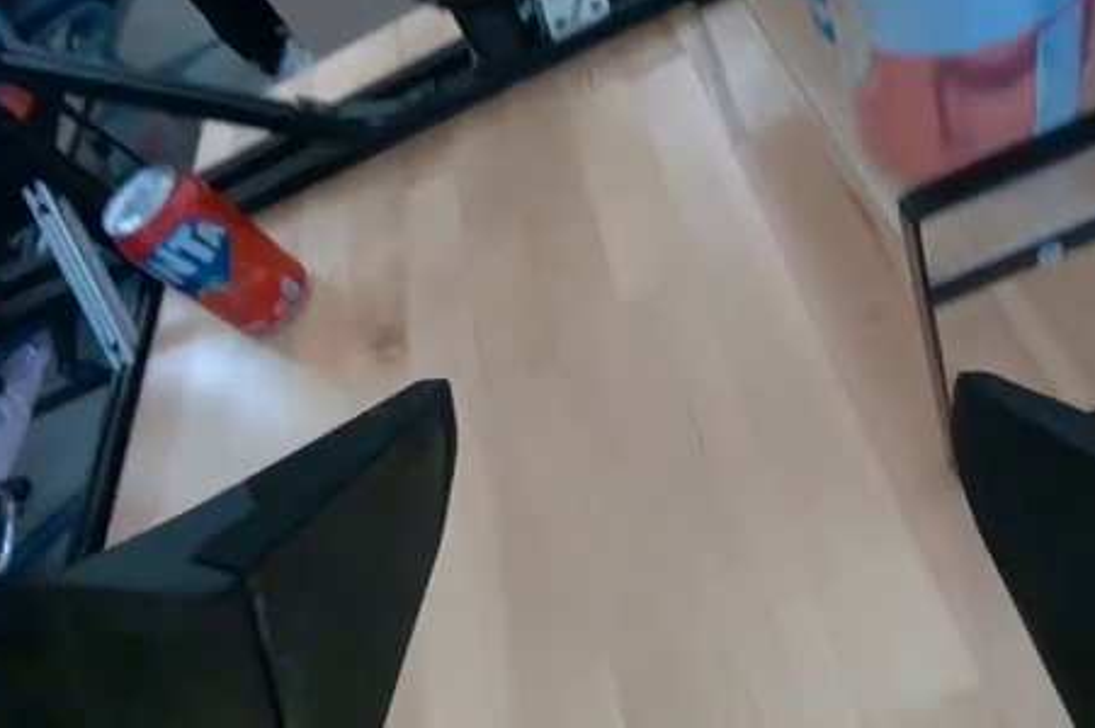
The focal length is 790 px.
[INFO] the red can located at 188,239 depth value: 48.8 centimeters.
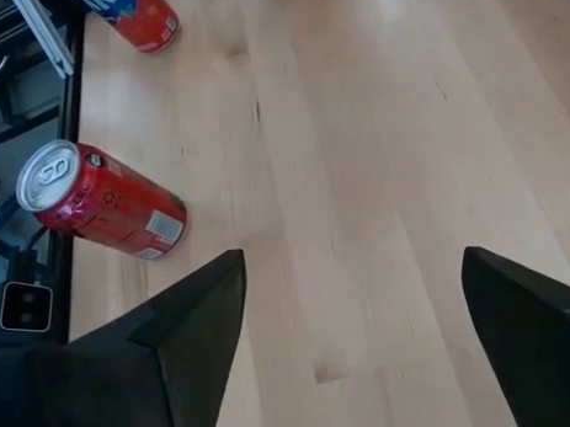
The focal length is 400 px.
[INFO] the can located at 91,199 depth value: 27.4 centimeters.
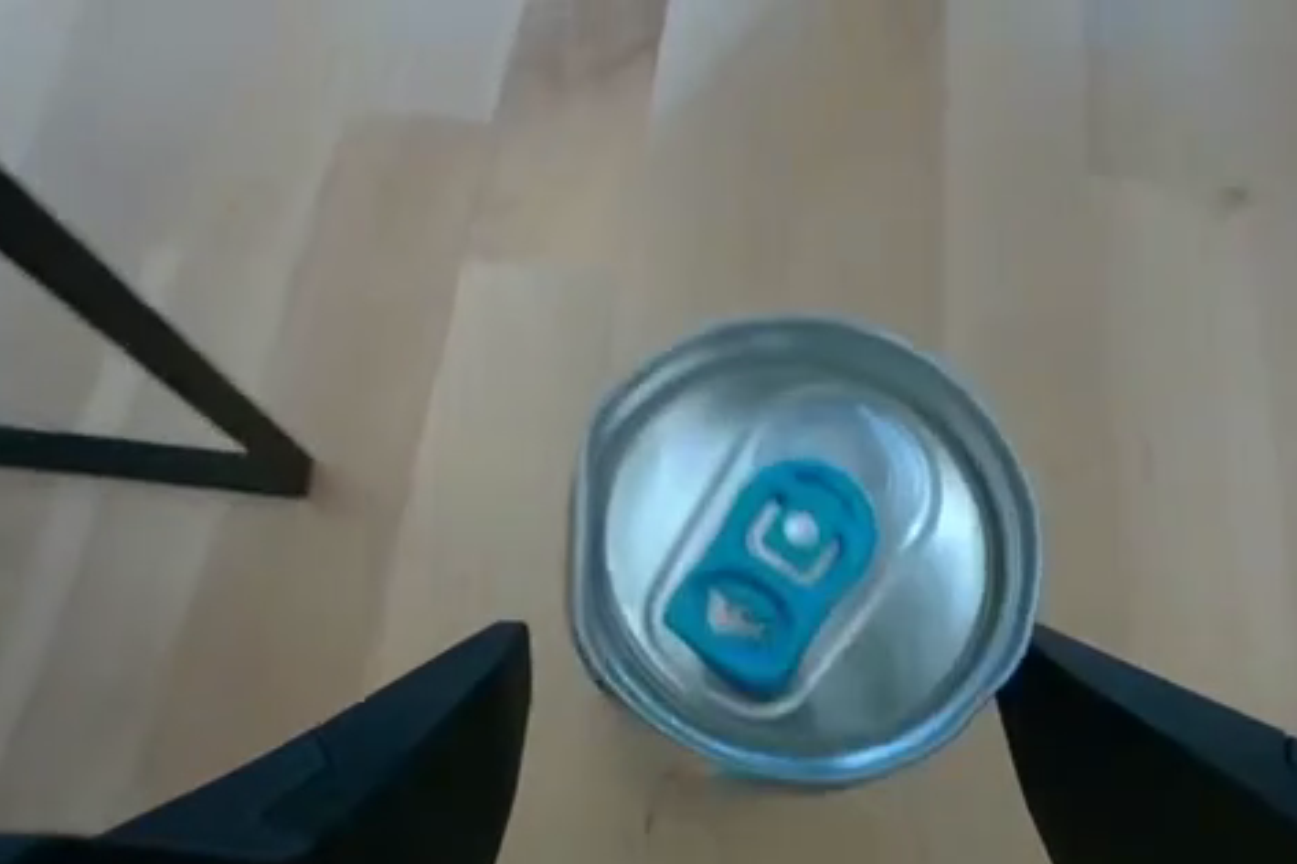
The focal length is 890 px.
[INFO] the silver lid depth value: 9.9 centimeters.
